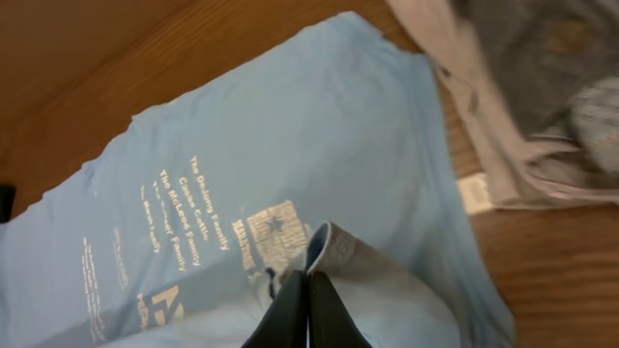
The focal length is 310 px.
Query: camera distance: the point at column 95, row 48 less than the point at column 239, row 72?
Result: no
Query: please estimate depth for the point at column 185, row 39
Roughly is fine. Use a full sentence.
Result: From the viewpoint of this photo, the point at column 185, row 39 is 0.39 meters away.
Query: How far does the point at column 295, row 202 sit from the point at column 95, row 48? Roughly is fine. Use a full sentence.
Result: distance from the point at column 95, row 48 to the point at column 295, row 202 is roughly 0.38 meters
